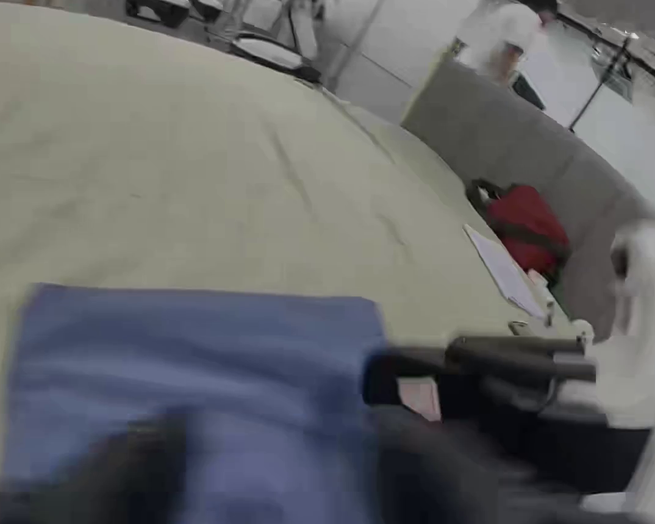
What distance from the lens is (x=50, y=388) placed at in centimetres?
12.8

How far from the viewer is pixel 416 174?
83.3 cm

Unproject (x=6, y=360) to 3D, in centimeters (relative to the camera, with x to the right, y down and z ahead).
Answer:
(-16.5, 5.3, 12.2)

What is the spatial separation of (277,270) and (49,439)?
0.219 m

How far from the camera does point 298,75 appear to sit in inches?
89.84

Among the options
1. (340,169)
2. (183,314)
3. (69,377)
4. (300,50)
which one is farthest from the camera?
(300,50)

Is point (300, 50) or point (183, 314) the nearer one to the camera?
point (183, 314)

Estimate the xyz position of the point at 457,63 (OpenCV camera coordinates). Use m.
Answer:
(0.498, -0.725, 1.098)

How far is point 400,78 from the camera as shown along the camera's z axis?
8.842 ft

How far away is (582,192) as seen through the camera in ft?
2.453

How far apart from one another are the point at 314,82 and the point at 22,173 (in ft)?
8.304

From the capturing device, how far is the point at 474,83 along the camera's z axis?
103.6 cm

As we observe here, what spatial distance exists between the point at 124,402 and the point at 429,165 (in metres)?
0.989

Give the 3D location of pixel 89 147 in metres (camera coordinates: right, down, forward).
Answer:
(-0.231, -0.115, 0.274)

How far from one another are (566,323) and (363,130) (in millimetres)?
709

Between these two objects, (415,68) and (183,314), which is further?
(415,68)

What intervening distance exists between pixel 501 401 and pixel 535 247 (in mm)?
732

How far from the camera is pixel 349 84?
3.123 metres

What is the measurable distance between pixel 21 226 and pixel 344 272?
293mm

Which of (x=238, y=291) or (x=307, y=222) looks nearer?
(x=238, y=291)

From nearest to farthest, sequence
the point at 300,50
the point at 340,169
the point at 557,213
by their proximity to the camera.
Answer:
the point at 340,169
the point at 557,213
the point at 300,50

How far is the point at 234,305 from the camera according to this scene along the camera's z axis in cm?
23.1

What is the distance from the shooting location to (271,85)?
78.3 centimetres
